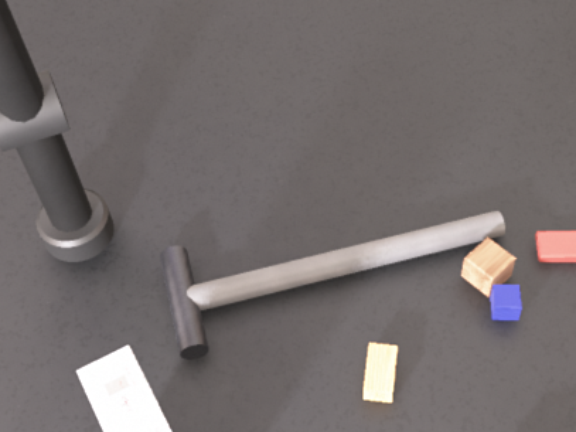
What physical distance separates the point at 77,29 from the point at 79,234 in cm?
32.6

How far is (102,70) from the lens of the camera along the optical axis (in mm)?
1089

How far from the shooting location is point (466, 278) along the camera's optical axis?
89.8 cm

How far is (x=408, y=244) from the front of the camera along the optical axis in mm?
899

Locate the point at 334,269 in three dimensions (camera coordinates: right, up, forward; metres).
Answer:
(0.044, -0.051, 0.893)

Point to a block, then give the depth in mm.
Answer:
(379, 373), 827 mm

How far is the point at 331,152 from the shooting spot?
999mm

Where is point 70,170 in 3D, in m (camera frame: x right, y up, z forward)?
(-0.198, 0.041, 0.861)

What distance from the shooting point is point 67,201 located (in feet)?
2.895

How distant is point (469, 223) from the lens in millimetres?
907

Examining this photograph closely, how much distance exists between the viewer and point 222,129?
40.42 inches

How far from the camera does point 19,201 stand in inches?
38.88
